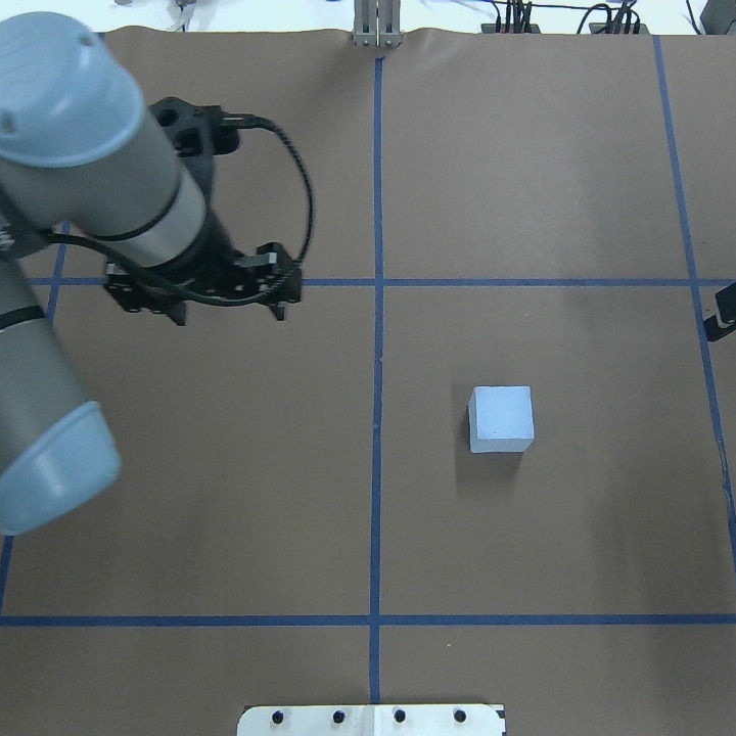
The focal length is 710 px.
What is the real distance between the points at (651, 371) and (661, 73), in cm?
46.1
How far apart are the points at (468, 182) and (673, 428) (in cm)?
40.8
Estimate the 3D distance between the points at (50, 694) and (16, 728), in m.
0.040
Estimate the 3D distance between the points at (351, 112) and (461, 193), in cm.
19.7
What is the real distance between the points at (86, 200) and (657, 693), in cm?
70.4
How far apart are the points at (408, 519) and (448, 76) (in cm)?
62.9
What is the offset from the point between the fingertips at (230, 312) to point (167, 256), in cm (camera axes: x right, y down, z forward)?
0.0, -2.3, -18.1
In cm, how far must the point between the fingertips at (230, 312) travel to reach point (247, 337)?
22.2
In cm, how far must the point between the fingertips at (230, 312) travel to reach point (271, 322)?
23.1
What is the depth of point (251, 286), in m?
0.580
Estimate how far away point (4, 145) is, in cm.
34.2
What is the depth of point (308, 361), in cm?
86.2
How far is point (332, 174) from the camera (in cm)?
95.8
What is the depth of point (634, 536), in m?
0.791
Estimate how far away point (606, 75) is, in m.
1.022
